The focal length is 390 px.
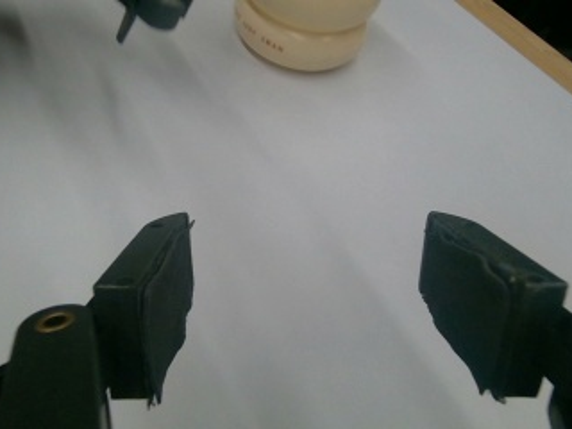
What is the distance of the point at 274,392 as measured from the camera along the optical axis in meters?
0.17

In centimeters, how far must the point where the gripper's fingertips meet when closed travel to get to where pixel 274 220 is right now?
10.6

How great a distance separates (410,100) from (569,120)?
14.7 cm

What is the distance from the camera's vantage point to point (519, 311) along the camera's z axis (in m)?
0.07

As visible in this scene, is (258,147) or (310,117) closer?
(258,147)

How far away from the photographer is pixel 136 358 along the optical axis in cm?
6.8

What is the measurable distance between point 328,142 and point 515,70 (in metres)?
0.22

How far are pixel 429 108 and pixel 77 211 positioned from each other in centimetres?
25.6

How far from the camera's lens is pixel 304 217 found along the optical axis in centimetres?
22.4

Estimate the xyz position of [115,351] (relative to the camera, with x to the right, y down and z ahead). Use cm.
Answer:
(-3.0, 2.4, 6.7)

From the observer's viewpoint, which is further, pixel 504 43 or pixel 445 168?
pixel 504 43

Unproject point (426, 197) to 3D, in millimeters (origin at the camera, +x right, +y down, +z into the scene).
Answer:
(90, -11, 252)

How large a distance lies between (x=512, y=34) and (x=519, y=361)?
47.1 cm

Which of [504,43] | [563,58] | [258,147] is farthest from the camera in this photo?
[563,58]

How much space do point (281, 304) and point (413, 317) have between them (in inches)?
2.77

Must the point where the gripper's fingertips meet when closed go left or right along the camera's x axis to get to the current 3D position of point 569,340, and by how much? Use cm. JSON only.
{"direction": "right", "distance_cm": 4.2}

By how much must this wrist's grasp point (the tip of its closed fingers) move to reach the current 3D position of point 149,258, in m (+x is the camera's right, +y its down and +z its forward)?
(-0.032, 0.002, -0.038)

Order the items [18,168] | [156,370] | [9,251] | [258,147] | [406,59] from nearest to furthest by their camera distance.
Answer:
[156,370] → [9,251] → [18,168] → [258,147] → [406,59]

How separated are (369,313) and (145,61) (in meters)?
0.22

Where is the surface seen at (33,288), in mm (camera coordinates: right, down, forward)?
(-114, 33, 170)

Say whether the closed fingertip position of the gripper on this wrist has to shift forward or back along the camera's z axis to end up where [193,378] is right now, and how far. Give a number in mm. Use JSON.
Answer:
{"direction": "forward", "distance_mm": 54}

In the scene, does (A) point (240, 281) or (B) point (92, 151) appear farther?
(B) point (92, 151)

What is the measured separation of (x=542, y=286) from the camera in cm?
6.8

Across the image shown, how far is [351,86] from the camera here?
0.30m

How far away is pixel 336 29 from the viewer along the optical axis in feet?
0.87

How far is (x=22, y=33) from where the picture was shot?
0.25 m

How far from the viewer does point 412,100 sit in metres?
0.30
